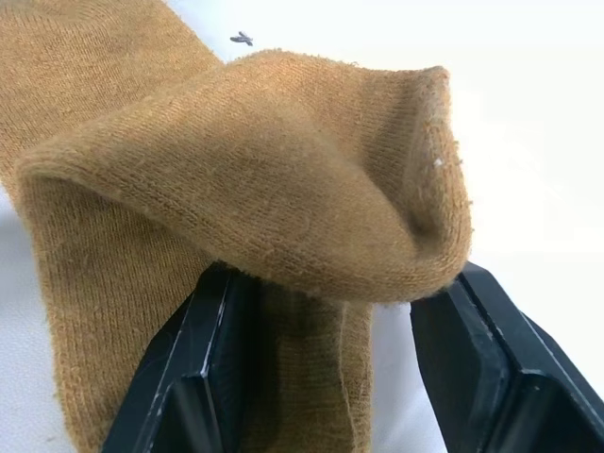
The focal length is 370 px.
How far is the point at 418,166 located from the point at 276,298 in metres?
0.040

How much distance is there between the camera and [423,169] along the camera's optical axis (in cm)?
6.7

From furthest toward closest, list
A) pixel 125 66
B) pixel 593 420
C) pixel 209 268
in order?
pixel 125 66, pixel 209 268, pixel 593 420

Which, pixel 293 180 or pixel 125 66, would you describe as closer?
pixel 293 180

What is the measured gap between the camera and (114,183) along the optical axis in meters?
0.065

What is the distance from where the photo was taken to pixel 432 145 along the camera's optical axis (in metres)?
0.068

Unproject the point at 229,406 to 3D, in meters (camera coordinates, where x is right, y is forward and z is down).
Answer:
(-0.012, 0.066, 0.032)

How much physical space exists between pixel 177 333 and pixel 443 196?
5.1cm

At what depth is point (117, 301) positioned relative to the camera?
0.268 feet

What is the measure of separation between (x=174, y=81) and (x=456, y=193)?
0.097m

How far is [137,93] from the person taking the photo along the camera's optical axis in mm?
115

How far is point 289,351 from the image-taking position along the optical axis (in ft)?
0.271

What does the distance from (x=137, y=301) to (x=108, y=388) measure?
18mm

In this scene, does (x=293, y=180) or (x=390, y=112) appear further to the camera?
(x=390, y=112)

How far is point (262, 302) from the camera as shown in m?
0.083

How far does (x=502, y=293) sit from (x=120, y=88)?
116 millimetres

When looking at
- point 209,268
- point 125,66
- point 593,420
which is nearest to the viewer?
point 593,420

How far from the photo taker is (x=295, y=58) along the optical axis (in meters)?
0.097

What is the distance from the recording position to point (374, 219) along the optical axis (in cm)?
6.6

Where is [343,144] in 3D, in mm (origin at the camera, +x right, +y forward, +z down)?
(12, 93, -20)

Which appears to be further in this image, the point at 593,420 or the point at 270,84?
the point at 270,84

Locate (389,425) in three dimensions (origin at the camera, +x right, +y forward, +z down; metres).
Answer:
(0.023, 0.090, 0.049)

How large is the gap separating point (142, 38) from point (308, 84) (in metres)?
0.068
